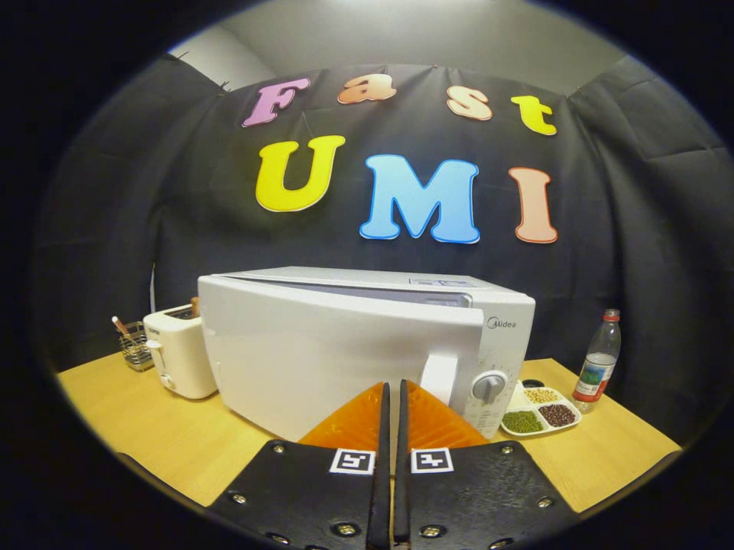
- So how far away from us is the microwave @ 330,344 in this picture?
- around 168mm
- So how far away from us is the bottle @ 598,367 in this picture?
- around 239mm
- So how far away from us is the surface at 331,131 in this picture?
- around 730mm
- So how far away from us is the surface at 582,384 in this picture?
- around 257mm
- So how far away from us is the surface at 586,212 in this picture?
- around 582mm
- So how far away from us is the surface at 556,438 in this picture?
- around 199mm
